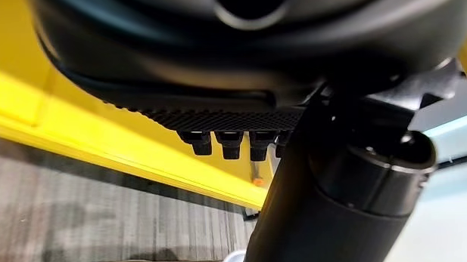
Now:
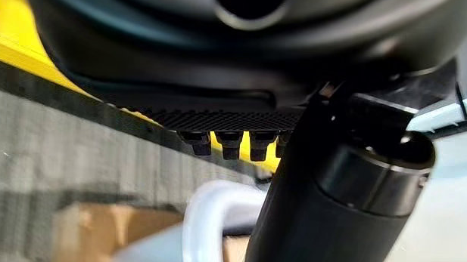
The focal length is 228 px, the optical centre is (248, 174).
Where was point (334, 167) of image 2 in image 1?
on the gripper
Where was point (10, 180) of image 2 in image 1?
[26, 244]
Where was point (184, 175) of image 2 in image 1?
[180, 220]
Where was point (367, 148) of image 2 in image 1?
on the gripper
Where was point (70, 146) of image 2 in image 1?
[80, 205]
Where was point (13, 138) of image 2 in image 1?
[29, 203]
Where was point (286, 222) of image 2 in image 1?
on the gripper
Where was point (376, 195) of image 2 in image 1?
on the gripper
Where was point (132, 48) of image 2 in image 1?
on the gripper
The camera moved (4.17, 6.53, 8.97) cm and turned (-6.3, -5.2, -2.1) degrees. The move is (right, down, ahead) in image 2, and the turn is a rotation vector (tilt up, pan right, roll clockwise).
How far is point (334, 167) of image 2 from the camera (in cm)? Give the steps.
Same point in image 1: it moves with the camera, so can't triangulate
Estimated depth ≈ 6.5 cm
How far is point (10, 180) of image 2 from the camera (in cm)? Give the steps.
Same point in image 1: (26, 244)
Lens distortion: small
With the camera's turn undone = (26, 244) rotated by (6.3, 5.2, 2.1) degrees = (66, 206)
Disparity in x = 66 − 10 = 56 px
Pixels from centre = 66 − 248 = -182 px
Depth = (focal length × move right − pixels from centre × move ahead) ÷ disparity = (228 × 4.17 − (-182) × 8.97) ÷ 56 = (950.76 − (-1632.54)) ÷ 56 = 2583.3 ÷ 56 = 46.1 cm
